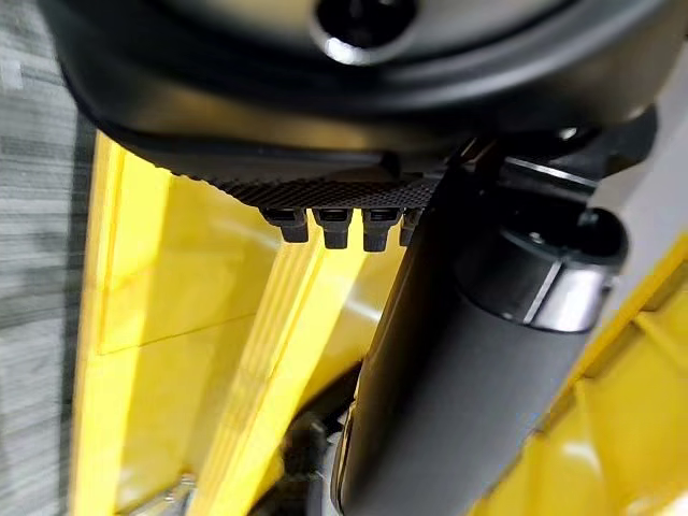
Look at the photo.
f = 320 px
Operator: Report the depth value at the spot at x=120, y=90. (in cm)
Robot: 4.4
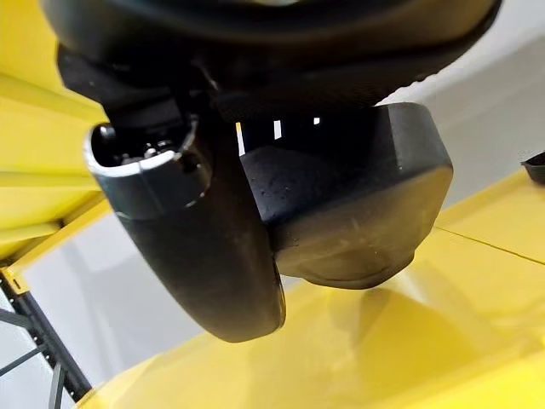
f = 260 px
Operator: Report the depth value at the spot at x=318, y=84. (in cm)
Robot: 5.6
